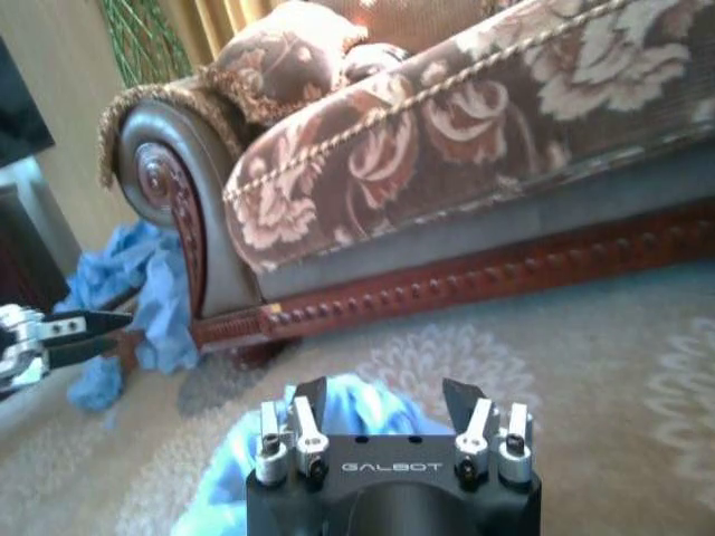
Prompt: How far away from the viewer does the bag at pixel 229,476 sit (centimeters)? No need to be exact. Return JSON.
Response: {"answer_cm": 36}

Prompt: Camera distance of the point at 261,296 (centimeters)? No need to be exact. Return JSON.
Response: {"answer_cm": 96}

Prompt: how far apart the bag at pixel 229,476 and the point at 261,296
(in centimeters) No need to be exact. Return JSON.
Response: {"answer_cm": 63}

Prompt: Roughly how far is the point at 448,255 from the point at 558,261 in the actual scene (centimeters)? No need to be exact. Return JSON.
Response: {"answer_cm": 21}

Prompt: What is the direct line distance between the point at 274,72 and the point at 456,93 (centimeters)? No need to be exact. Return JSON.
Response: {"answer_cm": 46}

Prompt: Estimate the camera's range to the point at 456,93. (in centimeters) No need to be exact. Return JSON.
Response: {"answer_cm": 60}

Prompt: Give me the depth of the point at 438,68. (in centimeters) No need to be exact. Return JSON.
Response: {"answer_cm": 62}

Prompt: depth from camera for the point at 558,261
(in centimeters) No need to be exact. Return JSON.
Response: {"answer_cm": 71}

